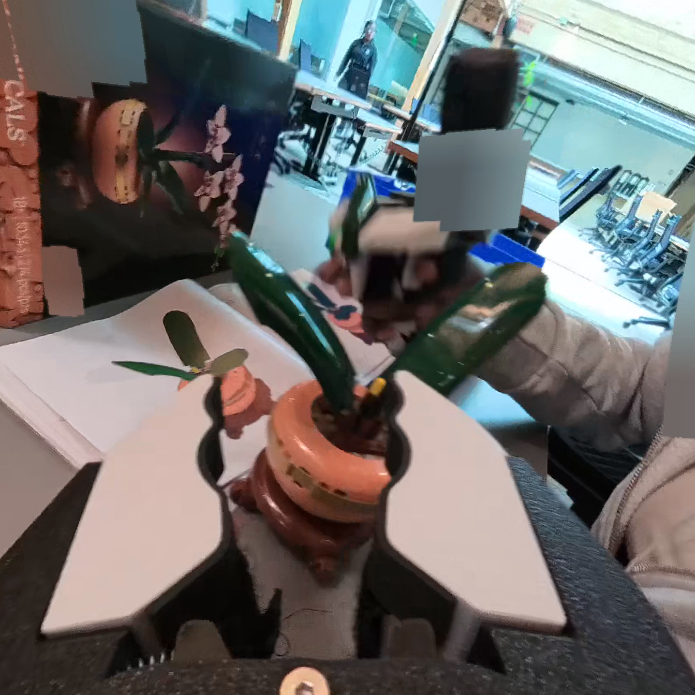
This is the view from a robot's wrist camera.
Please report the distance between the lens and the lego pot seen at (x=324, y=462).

Estimated at 17.5 centimetres.

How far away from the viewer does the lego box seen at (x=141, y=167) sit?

The depth is 29.5 centimetres.

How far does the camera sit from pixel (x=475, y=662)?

Somewhere near 6.0 centimetres.

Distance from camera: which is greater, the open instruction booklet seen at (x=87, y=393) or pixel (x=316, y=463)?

That's the open instruction booklet seen at (x=87, y=393).

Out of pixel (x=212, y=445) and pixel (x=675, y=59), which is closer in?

Pixel (x=212, y=445) sits closer.

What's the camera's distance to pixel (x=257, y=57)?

Depth: 34.6 centimetres.

